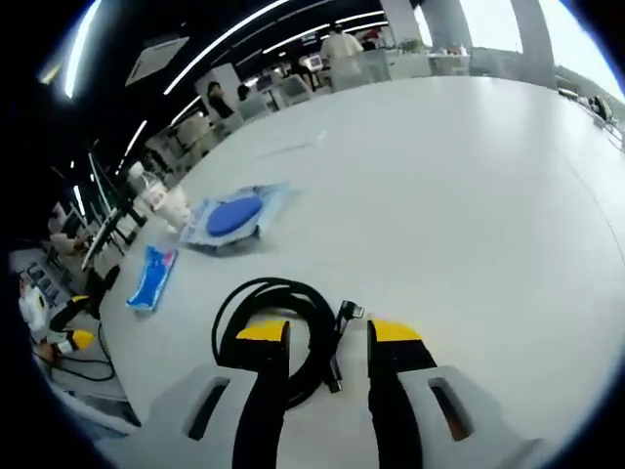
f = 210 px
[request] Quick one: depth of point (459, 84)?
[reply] About 447 millimetres from the camera.
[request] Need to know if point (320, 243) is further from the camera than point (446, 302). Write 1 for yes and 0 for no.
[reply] 1
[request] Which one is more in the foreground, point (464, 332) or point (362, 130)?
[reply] Pretty sure it's point (464, 332).
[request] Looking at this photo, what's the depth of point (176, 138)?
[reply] 3859 millimetres from the camera.
